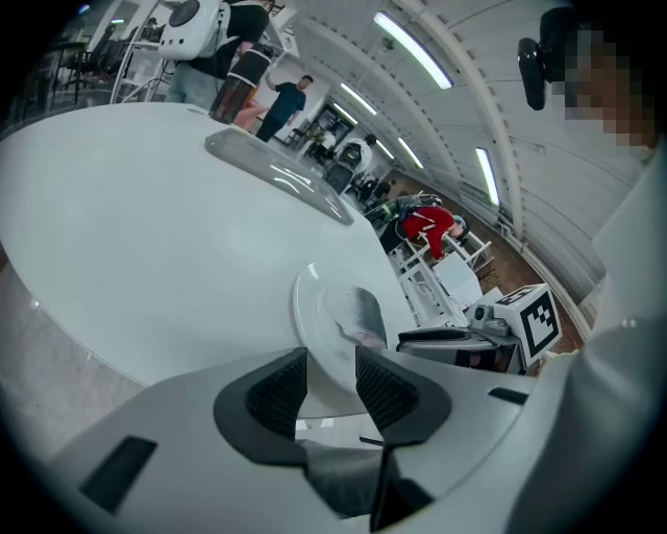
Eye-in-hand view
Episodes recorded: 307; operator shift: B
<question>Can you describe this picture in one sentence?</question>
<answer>A gripper with two black jaws reaches over the edge of a white table in a large workshop-like room where several people are standing or working under long ceiling lights.</answer>
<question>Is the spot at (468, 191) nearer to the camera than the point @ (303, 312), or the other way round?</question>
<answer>The point @ (303, 312).</answer>
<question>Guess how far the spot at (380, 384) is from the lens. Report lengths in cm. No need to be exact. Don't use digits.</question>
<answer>Seven centimetres.</answer>
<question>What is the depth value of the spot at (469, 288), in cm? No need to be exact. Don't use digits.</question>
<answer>Ninety-six centimetres.</answer>
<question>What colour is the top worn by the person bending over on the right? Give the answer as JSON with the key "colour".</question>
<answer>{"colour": "red"}</answer>
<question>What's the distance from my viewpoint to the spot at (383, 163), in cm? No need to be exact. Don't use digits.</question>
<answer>Four hundred fifty centimetres.</answer>
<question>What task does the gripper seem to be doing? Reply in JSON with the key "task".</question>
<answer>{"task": "reaching toward a white plate with a grey item on it, near the table's edge"}</answer>
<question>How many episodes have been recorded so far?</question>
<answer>307 episodes</answer>
